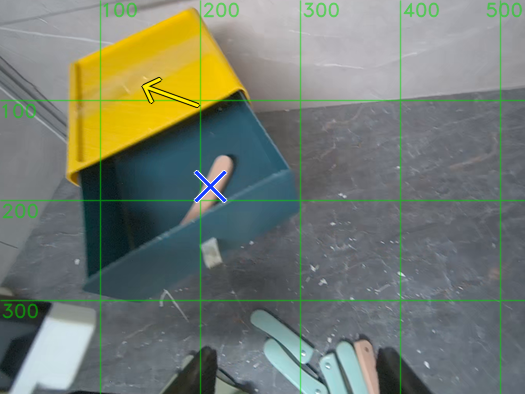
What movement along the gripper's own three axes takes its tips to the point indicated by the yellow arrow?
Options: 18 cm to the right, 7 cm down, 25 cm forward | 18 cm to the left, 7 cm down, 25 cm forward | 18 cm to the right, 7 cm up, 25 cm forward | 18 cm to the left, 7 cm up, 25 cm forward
18 cm to the left, 7 cm up, 25 cm forward
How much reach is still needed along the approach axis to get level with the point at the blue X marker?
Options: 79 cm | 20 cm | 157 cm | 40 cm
20 cm
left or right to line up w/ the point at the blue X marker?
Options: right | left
left
